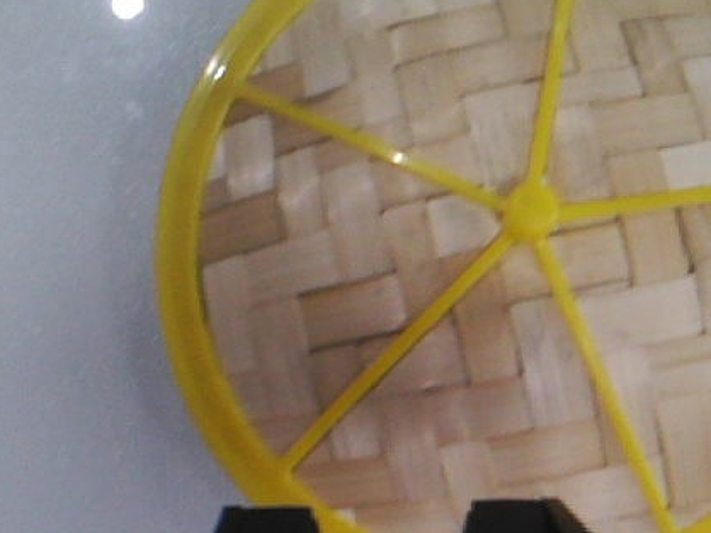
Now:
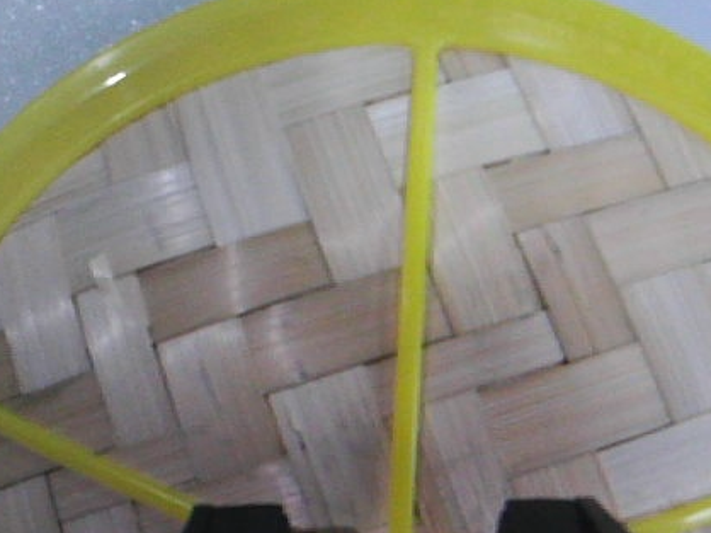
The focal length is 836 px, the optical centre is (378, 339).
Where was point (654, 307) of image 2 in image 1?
[700, 75]
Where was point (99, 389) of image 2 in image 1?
[355, 93]
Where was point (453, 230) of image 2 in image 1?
[582, 18]
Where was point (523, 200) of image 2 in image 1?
[626, 7]
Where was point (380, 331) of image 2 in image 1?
[534, 64]
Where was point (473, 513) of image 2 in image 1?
[579, 175]
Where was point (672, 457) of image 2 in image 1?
[704, 160]
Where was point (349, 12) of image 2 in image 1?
out of view
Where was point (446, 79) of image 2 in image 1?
out of view
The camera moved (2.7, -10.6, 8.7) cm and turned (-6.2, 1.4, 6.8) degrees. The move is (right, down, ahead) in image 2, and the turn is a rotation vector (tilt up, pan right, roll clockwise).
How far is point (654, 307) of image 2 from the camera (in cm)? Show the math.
In image 1: (700, 75)
Lens distortion: small
Corrected for the turn = (700, 75) rotated by (6.2, -1.4, -6.8) degrees = (650, -62)
Parallax in y = -62 - 307 = -369 px
Pixels from centre = -62 - 339 = -401 px
Depth = (focal length * move down - pixels from centre * move ahead) / parallax = (836 * (-10.6) - (-401) * 8.7) / (-369) = (-8861.6 - (-3488.7)) / (-369) = -5372.9 / (-369) = 14.6 cm
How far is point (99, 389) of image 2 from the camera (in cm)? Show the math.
In image 1: (355, 93)
Lens distortion: small
Corrected for the turn = (355, 93) rotated by (6.2, -1.4, -6.8) degrees = (298, -3)
Parallax in y = -3 - 389 = -392 px
Pixels from centre = -3 - 339 = -342 px
Depth = (focal length * move down - pixels from centre * move ahead) / parallax = (836 * (-10.6) - (-342) * 8.7) / (-392) = (-8861.6 - (-2975.4)) / (-392) = -5886.2 / (-392) = 15.0 cm
